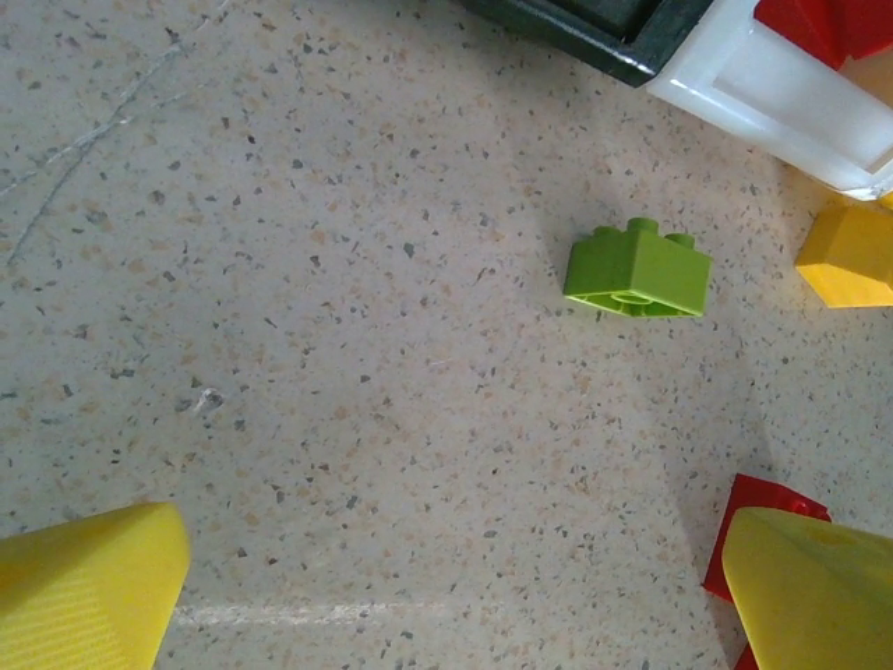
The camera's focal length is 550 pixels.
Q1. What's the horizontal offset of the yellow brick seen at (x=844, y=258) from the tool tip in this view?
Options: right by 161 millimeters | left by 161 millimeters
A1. right by 161 millimeters

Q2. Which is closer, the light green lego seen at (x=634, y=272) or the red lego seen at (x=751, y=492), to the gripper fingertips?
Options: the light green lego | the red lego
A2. the light green lego

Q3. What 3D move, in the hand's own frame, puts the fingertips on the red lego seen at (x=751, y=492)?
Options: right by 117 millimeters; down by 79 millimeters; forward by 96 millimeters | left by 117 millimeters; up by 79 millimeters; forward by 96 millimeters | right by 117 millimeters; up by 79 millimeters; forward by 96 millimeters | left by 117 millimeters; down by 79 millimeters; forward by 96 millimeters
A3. right by 117 millimeters; down by 79 millimeters; forward by 96 millimeters

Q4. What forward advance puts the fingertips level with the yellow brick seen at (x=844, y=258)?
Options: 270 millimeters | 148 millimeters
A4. 148 millimeters

